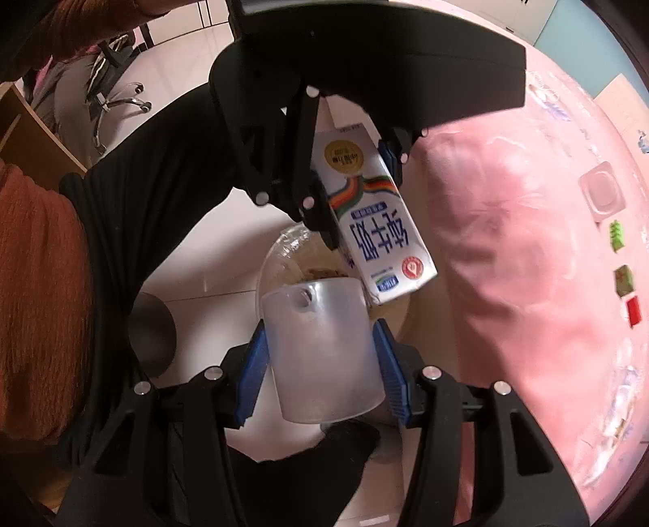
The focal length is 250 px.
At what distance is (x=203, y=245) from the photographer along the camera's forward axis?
0.69 m

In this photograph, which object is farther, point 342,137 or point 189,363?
point 189,363

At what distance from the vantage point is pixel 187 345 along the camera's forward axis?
23.88 inches

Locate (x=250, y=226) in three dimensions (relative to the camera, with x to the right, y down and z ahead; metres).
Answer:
(-0.212, -0.115, 0.712)

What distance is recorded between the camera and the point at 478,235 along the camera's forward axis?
155mm

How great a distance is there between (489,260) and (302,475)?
35.2 centimetres

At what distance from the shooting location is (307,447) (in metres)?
0.55

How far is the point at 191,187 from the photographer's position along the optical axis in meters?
0.28

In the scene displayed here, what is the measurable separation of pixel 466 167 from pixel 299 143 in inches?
5.21

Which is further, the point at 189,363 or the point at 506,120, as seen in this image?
the point at 189,363

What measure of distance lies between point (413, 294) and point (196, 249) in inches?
24.17

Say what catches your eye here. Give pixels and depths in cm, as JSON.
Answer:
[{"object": "translucent plastic cup", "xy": [325, 349], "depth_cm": 8.9}]

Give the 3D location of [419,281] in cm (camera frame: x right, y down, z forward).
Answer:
(6.0, 1.0, 14.5)

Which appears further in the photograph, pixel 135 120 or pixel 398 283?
pixel 135 120

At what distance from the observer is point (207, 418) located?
5.4cm

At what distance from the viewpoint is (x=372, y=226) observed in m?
0.15

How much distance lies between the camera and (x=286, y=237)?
0.37 metres

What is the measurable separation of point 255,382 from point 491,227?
173mm
